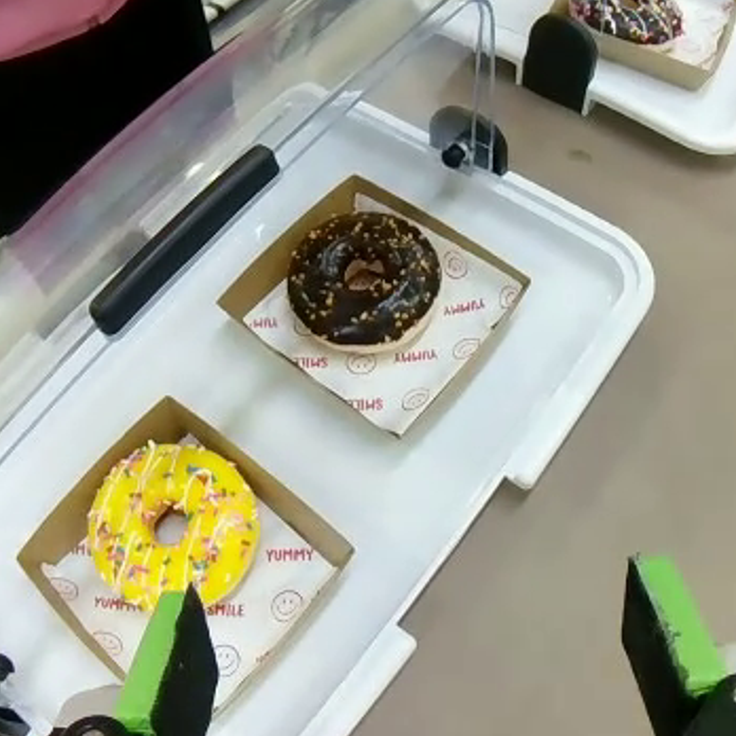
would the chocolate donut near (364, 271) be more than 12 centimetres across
no
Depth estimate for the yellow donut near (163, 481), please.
39.4 centimetres
